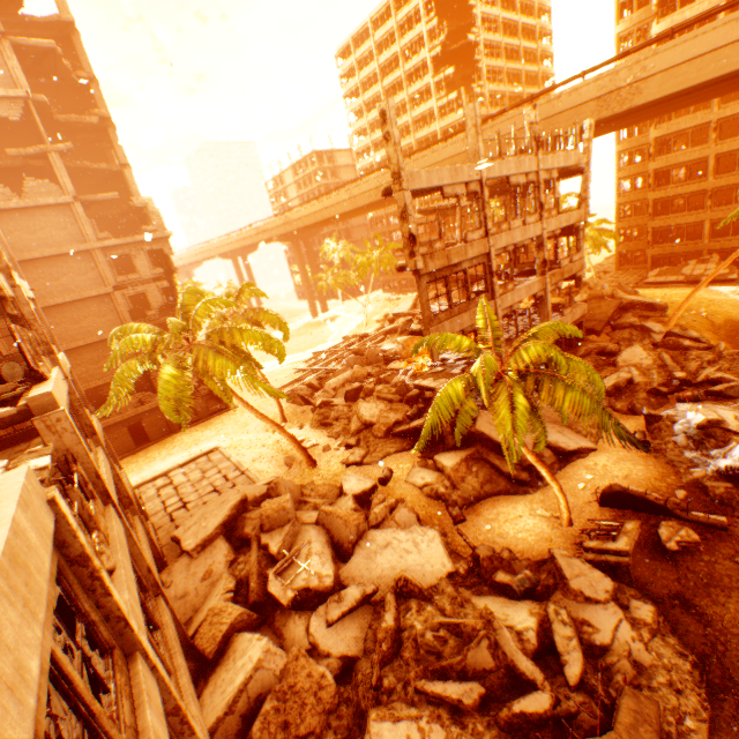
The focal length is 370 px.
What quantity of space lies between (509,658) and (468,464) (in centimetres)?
845

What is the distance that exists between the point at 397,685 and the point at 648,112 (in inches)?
1622

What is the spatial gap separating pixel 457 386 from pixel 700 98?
120 feet

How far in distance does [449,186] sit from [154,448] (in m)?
28.5

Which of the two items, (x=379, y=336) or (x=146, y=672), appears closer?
(x=146, y=672)

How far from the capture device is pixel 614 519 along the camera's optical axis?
13.0 metres

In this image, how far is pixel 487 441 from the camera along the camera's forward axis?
17047 mm

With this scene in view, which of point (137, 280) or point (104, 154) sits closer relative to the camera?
point (137, 280)

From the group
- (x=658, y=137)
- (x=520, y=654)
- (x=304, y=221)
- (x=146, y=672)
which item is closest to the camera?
(x=146, y=672)

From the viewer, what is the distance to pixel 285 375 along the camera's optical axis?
40531mm

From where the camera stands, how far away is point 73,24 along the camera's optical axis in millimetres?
26969

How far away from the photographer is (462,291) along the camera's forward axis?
32688 mm

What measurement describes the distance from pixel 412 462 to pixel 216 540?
9741 millimetres

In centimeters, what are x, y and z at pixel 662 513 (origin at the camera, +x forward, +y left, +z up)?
(1299, -1029, -505)

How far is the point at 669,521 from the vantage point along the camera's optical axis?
1255 centimetres

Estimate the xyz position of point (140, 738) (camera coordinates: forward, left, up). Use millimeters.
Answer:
(4098, 2542, -4091)

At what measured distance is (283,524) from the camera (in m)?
13.6

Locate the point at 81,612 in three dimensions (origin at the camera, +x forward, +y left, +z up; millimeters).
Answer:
(4441, 3463, -2922)

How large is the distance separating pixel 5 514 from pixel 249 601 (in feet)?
33.6

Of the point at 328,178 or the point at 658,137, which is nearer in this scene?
the point at 658,137

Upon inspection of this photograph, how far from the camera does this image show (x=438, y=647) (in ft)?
31.9

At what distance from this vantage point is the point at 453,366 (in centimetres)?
1973

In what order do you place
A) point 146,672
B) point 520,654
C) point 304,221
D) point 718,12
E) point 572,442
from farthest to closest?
point 304,221, point 718,12, point 572,442, point 520,654, point 146,672
